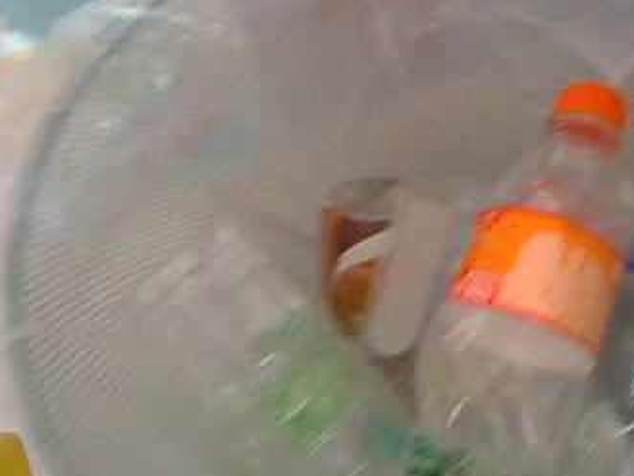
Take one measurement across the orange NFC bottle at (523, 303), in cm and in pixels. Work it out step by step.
Physical span ≈ 5.8 cm
Endpoints: (448, 285), (605, 324)
Apparent span = √((605 - 448)² + (324 - 285)²) = 162 px
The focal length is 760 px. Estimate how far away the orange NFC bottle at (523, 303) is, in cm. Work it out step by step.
Distance from the camera = focal length · physical span / apparent span = 760 · 5.8 / 162 = 27.2 cm
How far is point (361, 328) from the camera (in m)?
0.38
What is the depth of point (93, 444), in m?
0.23
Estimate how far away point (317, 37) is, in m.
0.35
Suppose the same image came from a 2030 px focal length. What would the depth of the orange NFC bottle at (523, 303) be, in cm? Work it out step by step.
Distance from the camera = focal length · physical span / apparent span = 2030 · 5.8 / 162 = 72.7 cm
